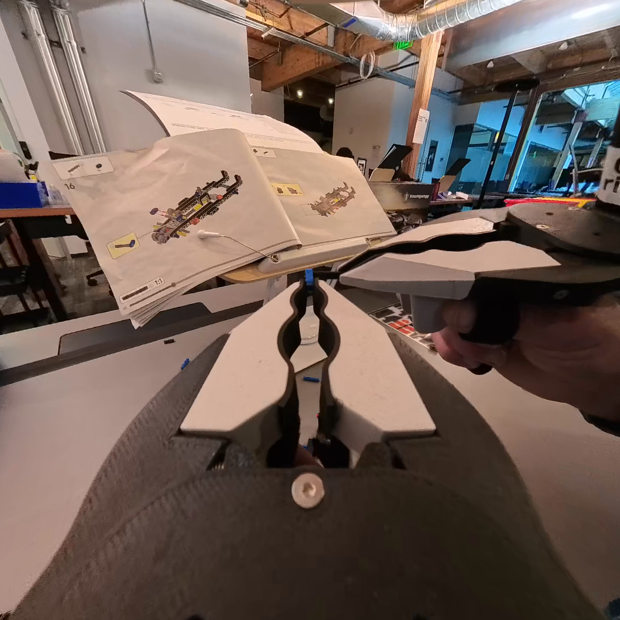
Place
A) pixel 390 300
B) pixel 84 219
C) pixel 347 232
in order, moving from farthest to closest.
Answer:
pixel 390 300, pixel 347 232, pixel 84 219

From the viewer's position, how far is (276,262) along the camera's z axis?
33.3cm

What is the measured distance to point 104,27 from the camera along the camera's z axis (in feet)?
9.906

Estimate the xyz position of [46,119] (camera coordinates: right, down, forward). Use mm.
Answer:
(-2996, -2162, 2960)

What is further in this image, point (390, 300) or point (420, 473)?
point (390, 300)

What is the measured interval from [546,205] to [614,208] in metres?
0.031

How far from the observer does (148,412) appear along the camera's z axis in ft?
0.222

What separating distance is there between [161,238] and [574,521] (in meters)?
0.504

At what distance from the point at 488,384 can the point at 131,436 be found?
0.459 meters

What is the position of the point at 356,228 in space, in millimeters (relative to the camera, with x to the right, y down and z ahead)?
(81, -143, 457)

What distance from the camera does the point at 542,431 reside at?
0.319 metres

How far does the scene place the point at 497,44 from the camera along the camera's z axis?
10.722 feet

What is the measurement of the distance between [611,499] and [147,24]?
5.290 metres

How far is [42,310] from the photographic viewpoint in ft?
5.377

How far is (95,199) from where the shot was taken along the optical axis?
0.308 metres

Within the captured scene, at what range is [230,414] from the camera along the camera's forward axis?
0.220 ft

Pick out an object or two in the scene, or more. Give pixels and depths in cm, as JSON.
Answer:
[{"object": "small blue plastic pin", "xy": [309, 275], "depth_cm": 13.8}]
